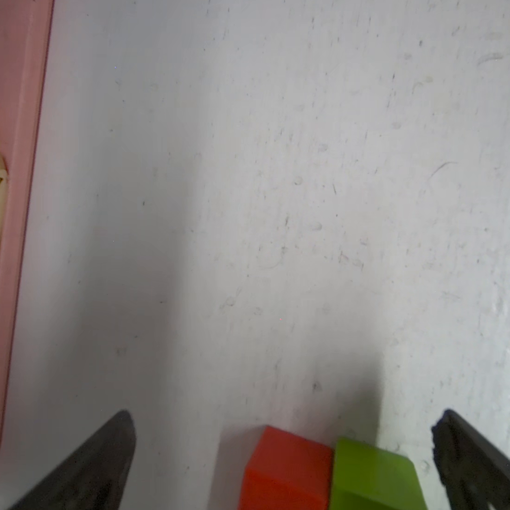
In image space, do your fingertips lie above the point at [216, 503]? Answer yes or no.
yes

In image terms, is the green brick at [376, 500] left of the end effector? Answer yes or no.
no

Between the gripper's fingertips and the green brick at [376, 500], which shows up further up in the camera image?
the gripper's fingertips

